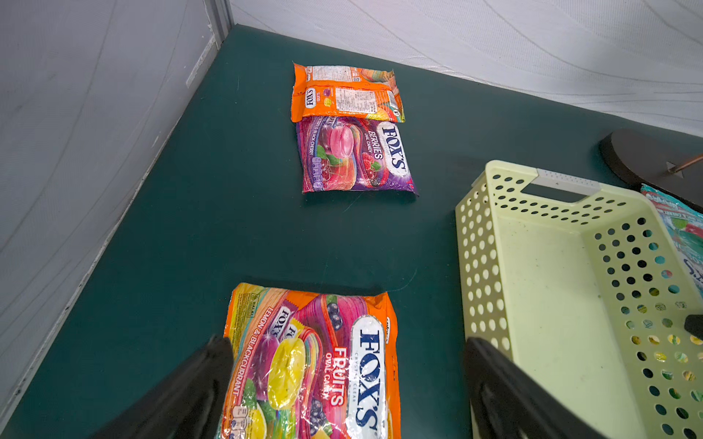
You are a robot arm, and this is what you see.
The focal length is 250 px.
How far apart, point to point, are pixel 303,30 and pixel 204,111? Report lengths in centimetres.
23 centimetres or so.
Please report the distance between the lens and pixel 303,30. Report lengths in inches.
It's about 18 inches away.
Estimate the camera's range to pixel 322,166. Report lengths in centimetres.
I'd estimate 31 centimetres.
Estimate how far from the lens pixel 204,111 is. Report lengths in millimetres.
It's about 351 millimetres away.
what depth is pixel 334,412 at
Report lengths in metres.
Pixel 334,412 sits about 0.21 metres away.
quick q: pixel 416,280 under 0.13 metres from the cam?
No.
